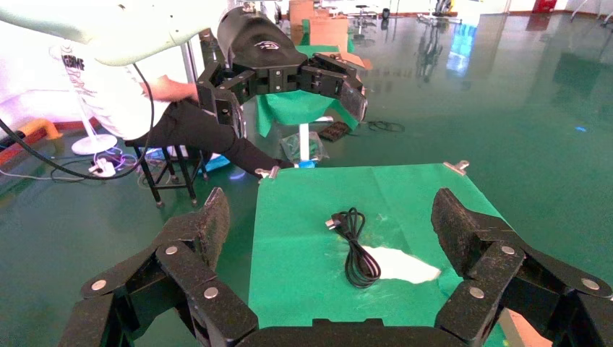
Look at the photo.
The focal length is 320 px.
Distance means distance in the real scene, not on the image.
Straight-line distance, point (137, 185) to point (39, 126): 3.9ft.
The distance separating point (379, 207) and point (597, 286) is roughly 2.3ft.
Point (39, 126) sits 8.0ft from the camera.
The image puts point (137, 185) at a depth of 6.6ft.
Along the camera's viewing axis, point (194, 199) is 6.1ft out.
Between point (32, 312) and point (194, 199), the distance is 2.8ft.
Relative to the camera, point (32, 312) sits at a depth of 4.2ft.
